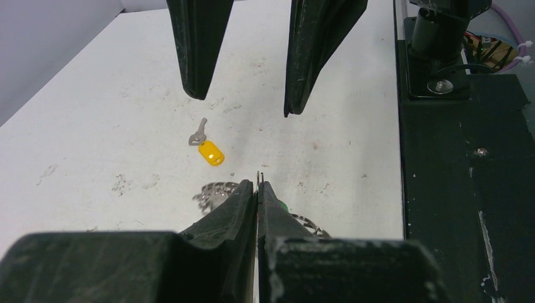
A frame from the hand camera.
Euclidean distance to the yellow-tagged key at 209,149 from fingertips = 0.235 meters.
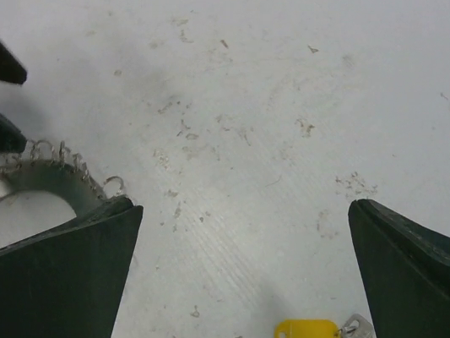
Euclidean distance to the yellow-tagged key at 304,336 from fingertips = 0.169 meters.
